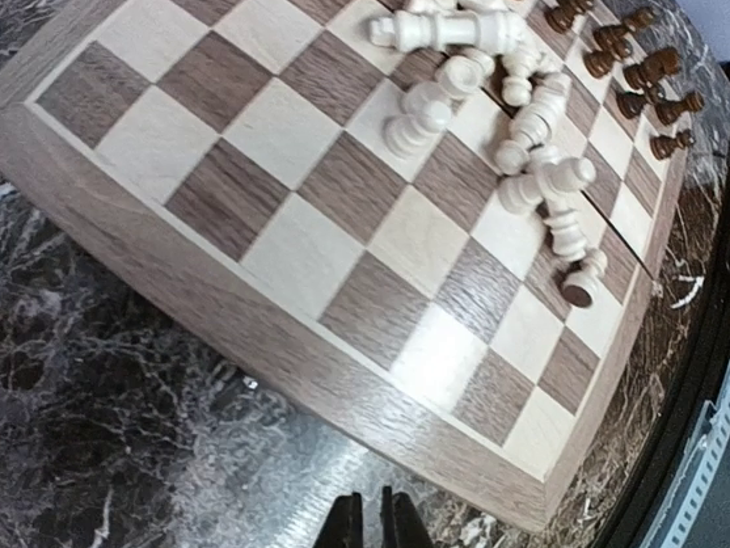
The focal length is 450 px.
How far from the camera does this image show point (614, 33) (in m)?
0.195

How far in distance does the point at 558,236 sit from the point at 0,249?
0.718 feet

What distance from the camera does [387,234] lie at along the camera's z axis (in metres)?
0.154

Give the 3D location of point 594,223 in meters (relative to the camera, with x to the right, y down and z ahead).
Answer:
(0.108, -0.024, 0.193)

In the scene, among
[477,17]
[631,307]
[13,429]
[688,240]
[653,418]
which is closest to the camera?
[13,429]

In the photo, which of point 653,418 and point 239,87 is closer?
point 239,87

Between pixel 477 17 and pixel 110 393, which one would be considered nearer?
pixel 110 393

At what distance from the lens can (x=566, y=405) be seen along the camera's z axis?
0.179 m

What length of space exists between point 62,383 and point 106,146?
8.5 cm

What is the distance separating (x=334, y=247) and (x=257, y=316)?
0.111 ft

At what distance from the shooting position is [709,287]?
276 mm

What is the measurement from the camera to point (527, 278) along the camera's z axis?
0.575 ft

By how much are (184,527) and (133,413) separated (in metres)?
0.049

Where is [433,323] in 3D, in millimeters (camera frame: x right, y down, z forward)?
(24, 17, 158)

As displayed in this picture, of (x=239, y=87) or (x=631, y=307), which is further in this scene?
(x=631, y=307)

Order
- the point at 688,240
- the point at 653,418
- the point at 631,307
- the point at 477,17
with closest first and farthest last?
the point at 477,17, the point at 631,307, the point at 653,418, the point at 688,240

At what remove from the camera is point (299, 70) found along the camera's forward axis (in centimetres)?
14.8

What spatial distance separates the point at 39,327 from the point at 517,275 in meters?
0.183

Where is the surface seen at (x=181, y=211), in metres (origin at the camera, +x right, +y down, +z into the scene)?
(-0.057, -0.019, 0.130)

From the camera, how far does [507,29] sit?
0.163 m

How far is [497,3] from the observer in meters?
0.169

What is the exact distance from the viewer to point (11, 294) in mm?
128

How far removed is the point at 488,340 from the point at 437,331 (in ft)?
0.075
